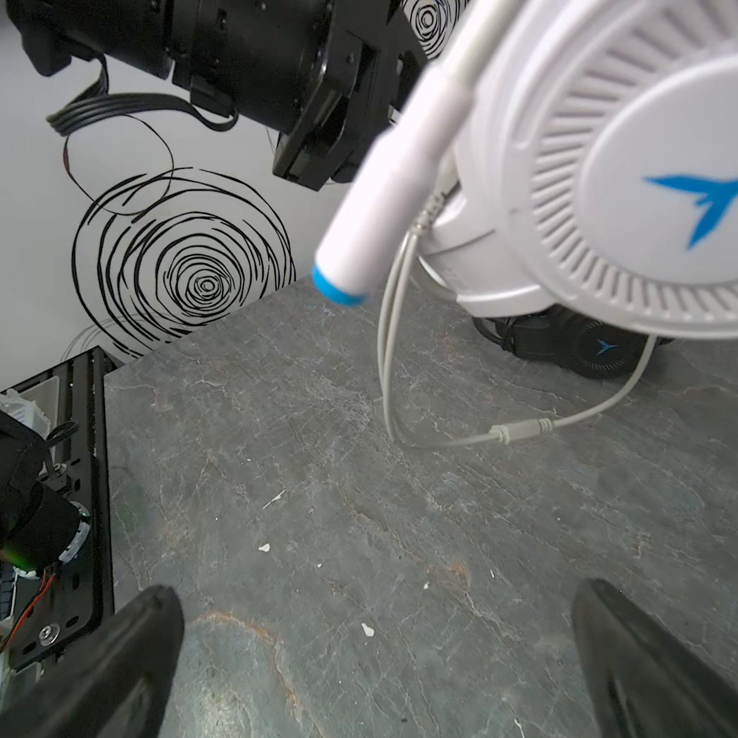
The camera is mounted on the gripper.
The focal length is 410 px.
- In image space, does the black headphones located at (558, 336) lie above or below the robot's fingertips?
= above
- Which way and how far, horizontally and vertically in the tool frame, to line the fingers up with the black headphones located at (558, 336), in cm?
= right by 18.2, then down by 6.8
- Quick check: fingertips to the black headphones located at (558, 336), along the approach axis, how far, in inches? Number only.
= 12.0
